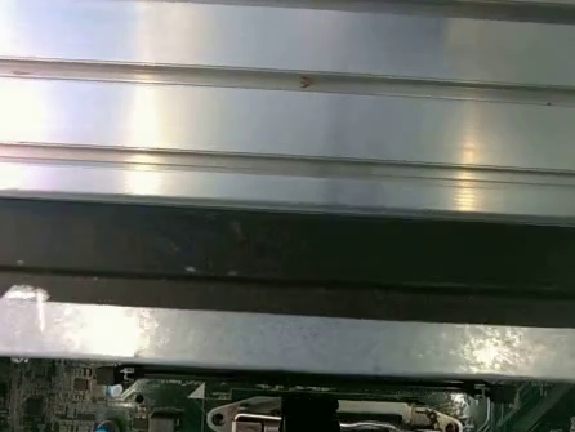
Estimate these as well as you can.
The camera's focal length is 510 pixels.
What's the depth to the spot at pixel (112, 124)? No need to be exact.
From the lens, the spot at pixel (112, 124) is about 24 cm away.
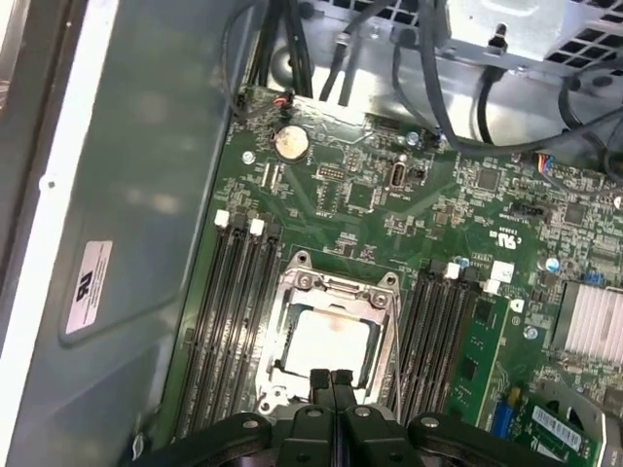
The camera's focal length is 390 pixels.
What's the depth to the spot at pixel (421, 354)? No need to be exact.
From the lens, the spot at pixel (421, 354) is about 23 cm away.
